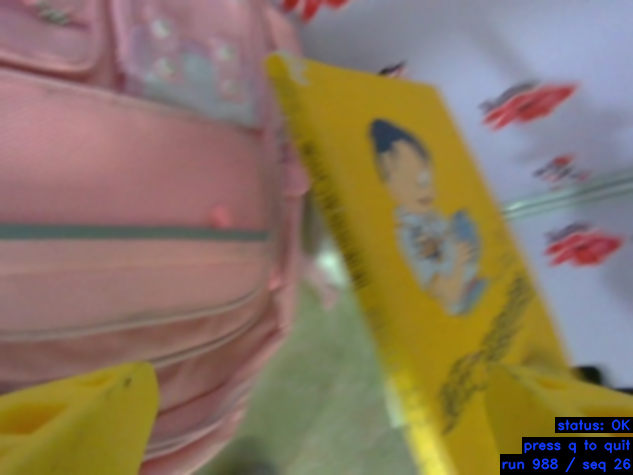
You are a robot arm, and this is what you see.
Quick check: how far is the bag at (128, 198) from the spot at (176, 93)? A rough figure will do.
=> Around 4 inches
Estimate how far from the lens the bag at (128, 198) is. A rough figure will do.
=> Around 10 inches
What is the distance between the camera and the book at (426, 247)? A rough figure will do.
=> Around 7 inches
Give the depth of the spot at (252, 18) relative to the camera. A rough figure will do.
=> Around 15 inches
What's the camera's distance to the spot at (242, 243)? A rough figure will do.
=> Around 12 inches
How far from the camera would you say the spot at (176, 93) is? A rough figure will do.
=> Around 12 inches
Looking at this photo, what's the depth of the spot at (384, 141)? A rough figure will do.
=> Around 7 inches
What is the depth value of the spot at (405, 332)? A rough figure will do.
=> Around 6 inches
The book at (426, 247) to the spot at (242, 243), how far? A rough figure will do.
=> Around 6 inches
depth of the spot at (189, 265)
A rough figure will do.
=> Around 10 inches
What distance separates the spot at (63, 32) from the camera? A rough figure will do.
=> Around 9 inches
